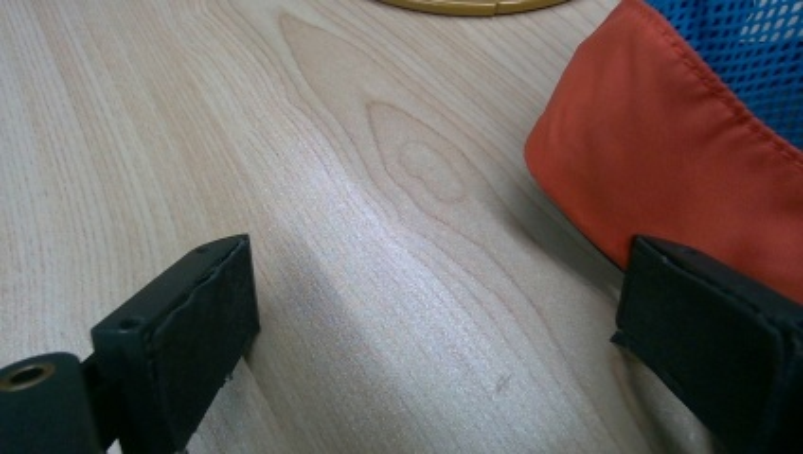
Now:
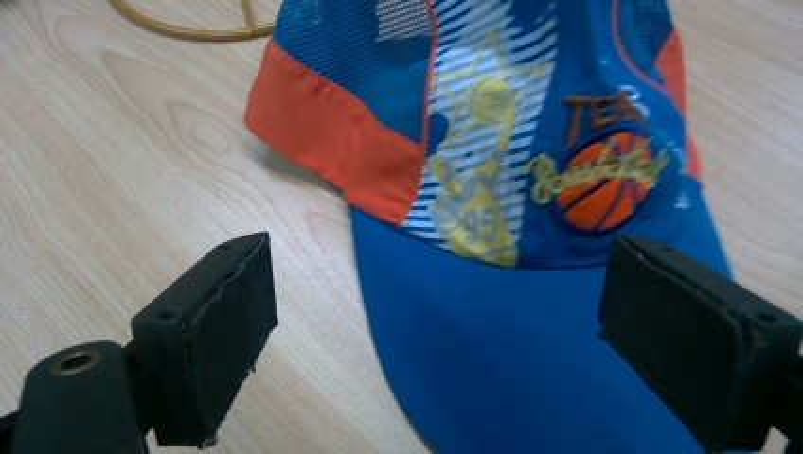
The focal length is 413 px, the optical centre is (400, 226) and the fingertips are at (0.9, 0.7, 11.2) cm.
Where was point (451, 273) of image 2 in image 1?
out of view
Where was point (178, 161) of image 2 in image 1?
[379, 204]
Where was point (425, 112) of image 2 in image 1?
out of view
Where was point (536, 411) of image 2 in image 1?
out of view
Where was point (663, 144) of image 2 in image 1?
out of view
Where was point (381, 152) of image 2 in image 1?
out of view
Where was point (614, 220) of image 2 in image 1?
out of view
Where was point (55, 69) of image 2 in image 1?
[216, 31]
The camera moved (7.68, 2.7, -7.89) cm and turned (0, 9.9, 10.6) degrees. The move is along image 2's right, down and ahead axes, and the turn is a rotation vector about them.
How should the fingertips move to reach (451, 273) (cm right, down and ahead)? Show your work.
Match in image 1: out of view, so can't triangulate
Depth ≈ 14.4 cm
Right of the camera = (x - centre x) × depth / focal length = (451 - 400) × 14.4 / 413 = 1.8 cm
Down from the camera = (y - centre y) × depth / focal length = (273 - 226) × 14.4 / 413 = 1.6 cm
From the fingertips = (right, down, depth) - fingertips = (1.8, 1.6, 14.4) - (0.9, 0.7, 11.2) = (0.9, 0.9, 3.2) cm
Between the fingers? no
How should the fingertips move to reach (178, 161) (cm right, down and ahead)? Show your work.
Match in image 1: (379, 204)
Lens distortion: small
Without the rotation = (379, 204) rotated by (0, -9.9, -10.6) degrees = (303, 215)
Disparity in x = 303 - 178 = 125 px
Pixels from centre = 303 - 400 = -97 px
Depth = (focal length × move right - pixels from centre × move ahead) / disparity = (413 × 7.68 - (-97) × (-7.89)) / 125 = (3171.84 - 765.33) / 125 = 2406.51 / 125 = 19.3 cm
Right of the camera = (x - centre x) × depth / focal length = (178 - 400) × 19.3 / 413 = -10.4 cm
Down from the camera = (y - centre y) × depth / focal length = (161 - 226) × 19.3 / 413 = -3.0 cm
From the fingertips = (right, down, depth) - fingertips = (-10.4, -3.0, 19.3) - (0.9, 0.7, 11.2) = (-11.3, -3.7, 8.1) cm
Between the fingers? no
